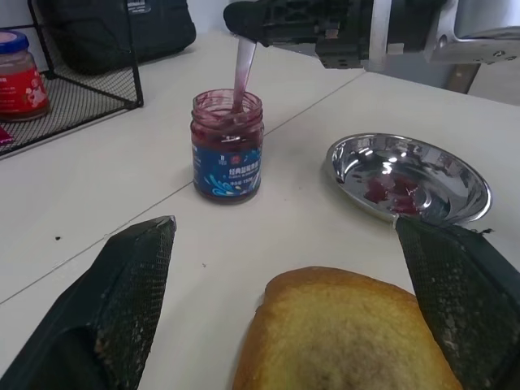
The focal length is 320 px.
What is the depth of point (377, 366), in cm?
15.1
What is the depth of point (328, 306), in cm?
17.6
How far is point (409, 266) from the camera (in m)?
0.093
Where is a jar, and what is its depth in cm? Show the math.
Location: (226, 136)
Edge pixels: (227, 89), (227, 202)
Size in pixels = 202 - 89 = 113 px
Physical size ~ 8.9 cm
Distance from the camera = focal length * physical size / size in pixels = 320 * 8.9 / 113 = 25.2 cm
